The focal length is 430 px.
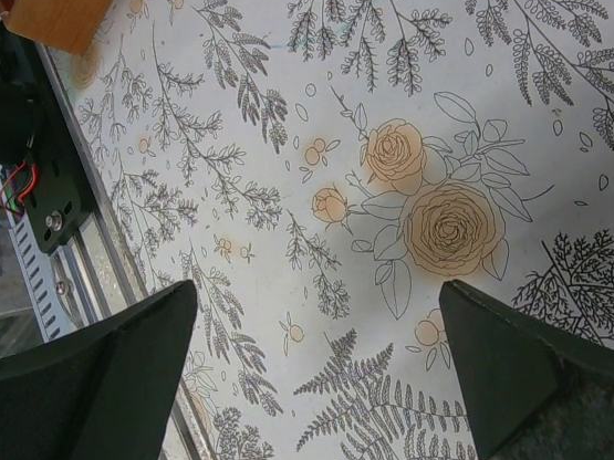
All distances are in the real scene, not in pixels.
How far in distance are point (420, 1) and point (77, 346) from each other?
179mm

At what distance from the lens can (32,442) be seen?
67 mm

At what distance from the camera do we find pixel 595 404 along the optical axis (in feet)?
0.212

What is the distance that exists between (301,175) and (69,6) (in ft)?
0.683

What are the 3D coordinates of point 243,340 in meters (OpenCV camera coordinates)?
(-0.034, 0.060, 0.234)

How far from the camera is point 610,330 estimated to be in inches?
5.66

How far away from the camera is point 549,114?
0.155m

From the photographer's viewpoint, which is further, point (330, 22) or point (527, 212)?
point (330, 22)

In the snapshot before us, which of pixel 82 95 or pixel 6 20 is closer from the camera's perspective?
pixel 6 20

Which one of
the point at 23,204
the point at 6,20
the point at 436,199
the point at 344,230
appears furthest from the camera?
the point at 23,204

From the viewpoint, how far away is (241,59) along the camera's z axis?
0.775 feet

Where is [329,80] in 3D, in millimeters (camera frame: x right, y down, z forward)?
(11, -71, 206)

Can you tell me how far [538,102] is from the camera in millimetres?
157

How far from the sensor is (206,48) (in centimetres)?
25.1

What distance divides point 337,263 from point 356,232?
1.8 cm

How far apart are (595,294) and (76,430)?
0.158m

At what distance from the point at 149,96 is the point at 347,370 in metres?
0.207

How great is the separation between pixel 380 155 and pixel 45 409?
0.509 feet

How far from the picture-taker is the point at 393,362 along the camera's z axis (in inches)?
7.36

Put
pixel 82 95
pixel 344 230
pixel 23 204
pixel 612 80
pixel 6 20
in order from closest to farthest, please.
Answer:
pixel 612 80
pixel 344 230
pixel 6 20
pixel 82 95
pixel 23 204

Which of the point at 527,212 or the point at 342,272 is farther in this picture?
the point at 342,272

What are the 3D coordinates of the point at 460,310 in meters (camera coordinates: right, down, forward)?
(0.047, 0.025, 0.131)

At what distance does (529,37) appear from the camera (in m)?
0.159
